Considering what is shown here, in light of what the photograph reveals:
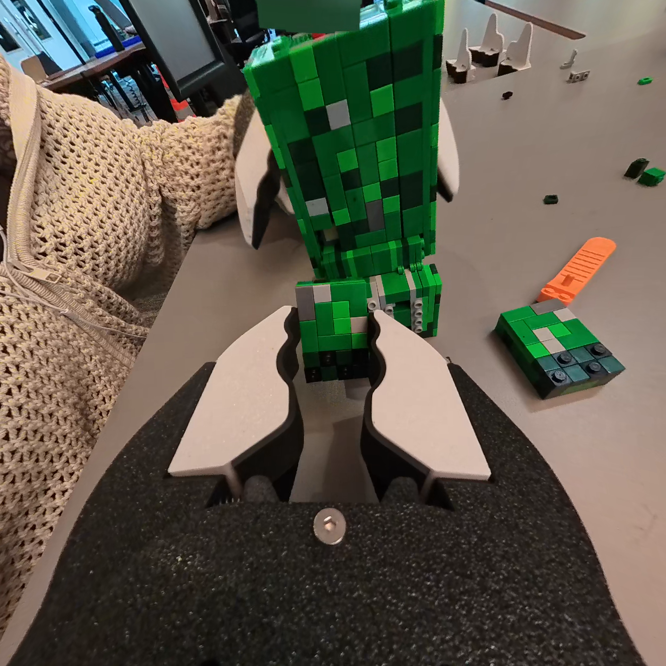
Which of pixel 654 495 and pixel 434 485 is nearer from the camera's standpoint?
pixel 434 485

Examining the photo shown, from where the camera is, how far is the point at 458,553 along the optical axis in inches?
1.82

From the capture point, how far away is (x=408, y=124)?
0.345 ft

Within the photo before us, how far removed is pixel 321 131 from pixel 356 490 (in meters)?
0.161

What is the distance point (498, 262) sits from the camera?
0.203 metres

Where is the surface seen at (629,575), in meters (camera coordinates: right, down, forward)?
(0.110, 0.090, 0.104)

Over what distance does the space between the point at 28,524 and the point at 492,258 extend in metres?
0.362

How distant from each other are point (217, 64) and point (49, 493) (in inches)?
31.91

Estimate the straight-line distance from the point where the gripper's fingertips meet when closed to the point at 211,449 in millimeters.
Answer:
91

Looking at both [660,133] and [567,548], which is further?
[660,133]

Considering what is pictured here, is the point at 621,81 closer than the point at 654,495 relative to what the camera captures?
No

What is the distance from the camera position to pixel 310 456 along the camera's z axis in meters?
0.157

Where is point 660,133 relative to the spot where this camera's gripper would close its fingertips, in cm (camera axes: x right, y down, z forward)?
(28.2, -16.2, 9.7)

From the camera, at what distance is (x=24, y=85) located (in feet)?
0.740

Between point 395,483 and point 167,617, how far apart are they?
4.2cm

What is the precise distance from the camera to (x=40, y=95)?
0.795 ft

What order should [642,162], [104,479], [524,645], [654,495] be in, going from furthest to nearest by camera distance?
[642,162], [654,495], [104,479], [524,645]

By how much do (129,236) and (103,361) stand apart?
0.421 feet

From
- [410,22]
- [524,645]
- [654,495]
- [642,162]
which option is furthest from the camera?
[642,162]

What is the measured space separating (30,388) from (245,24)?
14.914 ft

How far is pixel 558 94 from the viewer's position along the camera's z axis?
0.319 metres

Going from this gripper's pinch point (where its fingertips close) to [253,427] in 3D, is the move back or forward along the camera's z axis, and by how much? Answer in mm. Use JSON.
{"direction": "back", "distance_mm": 72}

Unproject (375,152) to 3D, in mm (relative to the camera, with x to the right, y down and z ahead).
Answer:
(17, -72, 112)

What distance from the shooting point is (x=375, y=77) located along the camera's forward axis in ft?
0.309

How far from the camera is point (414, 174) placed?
0.120 meters

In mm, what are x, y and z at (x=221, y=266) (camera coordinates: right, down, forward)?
(-115, -68, 286)

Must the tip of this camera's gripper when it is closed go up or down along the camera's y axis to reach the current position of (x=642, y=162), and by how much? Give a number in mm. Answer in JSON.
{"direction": "up", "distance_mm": 118}
